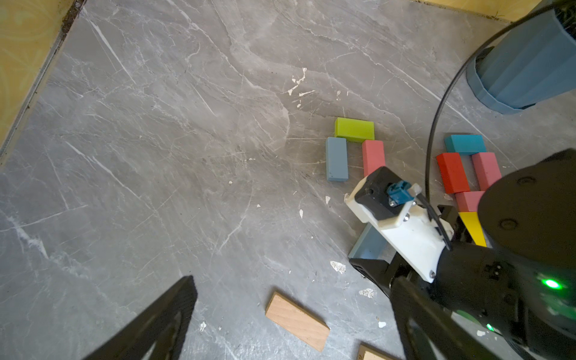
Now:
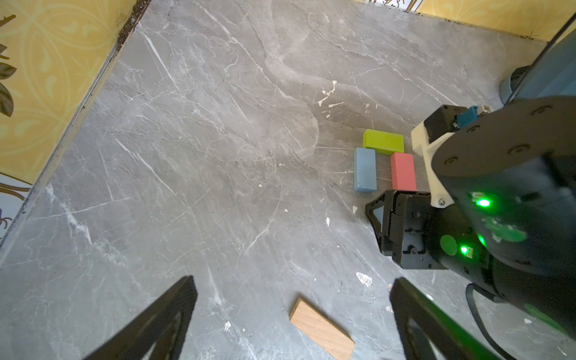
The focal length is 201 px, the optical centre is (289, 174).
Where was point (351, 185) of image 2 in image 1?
[323, 175]
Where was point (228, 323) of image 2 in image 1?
[203, 324]
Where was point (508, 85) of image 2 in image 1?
[474, 67]
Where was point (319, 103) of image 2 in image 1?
[289, 92]
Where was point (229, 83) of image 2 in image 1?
[191, 74]
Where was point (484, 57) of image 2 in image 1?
[452, 39]
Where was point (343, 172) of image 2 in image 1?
[315, 163]
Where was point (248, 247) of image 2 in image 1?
[221, 246]
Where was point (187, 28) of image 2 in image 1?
[141, 14]
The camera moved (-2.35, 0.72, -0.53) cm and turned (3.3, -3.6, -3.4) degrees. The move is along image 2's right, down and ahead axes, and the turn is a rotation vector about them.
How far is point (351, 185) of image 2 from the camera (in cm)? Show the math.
Same point in image 1: (323, 175)
Lens distortion: small
Without the rotation = (323, 175) rotated by (-3.3, 3.6, 3.4) degrees = (336, 189)
Parallax in x = 336 - 351 = -15 px
Pixels from centre = 336 - 289 = 47 px
Depth = (focal length * move right - pixels from centre * move ahead) / parallax = (201 * (-2.35) - 47 * (-0.53)) / (-15) = (-472.35 - (-24.91)) / (-15) = -447.44 / (-15) = 29.8 cm
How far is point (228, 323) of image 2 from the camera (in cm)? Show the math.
Same point in image 1: (203, 324)
Lens distortion: small, but non-square pixels can throw off triangulation
Depth: about 23.6 cm
